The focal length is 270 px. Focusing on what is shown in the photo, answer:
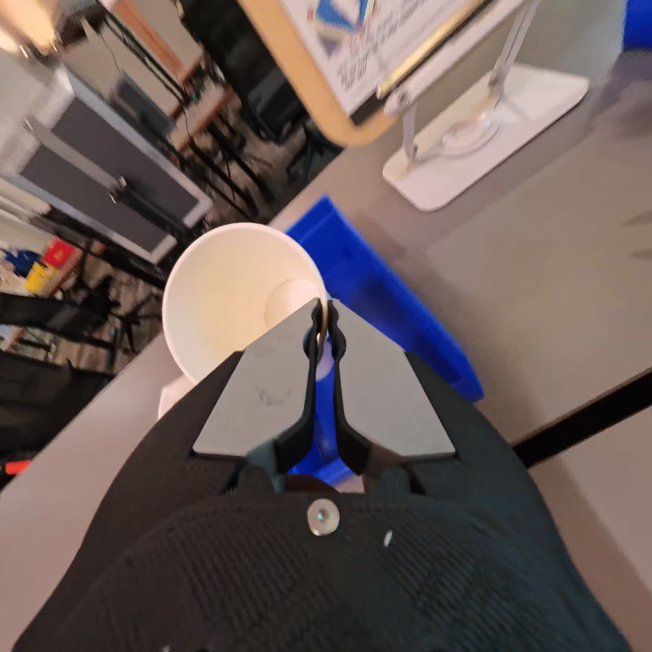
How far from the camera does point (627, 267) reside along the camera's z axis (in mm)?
242

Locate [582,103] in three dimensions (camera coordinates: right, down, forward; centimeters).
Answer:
(30.4, -26.4, 32.4)

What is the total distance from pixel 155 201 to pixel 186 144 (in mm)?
1528

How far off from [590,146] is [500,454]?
1.345 feet

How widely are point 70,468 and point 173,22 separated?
194.42 inches

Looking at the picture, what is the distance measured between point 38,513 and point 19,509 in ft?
0.541

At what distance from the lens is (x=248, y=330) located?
176 mm

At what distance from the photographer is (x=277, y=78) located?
4.926 feet

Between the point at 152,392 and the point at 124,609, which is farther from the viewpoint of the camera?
the point at 152,392

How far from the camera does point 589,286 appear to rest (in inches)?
9.91

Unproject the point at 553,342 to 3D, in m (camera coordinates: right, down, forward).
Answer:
(0.208, 0.015, 0.251)

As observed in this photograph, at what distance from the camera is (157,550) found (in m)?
0.045

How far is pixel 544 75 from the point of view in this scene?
0.364m

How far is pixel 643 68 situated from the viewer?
0.300 metres

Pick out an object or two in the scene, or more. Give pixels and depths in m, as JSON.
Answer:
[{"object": "white paper cup", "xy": [233, 300], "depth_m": 0.167}]

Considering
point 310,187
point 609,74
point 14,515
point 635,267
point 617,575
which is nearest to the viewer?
point 617,575

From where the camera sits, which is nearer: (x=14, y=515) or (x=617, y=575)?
(x=617, y=575)

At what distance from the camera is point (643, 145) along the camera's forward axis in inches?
10.68
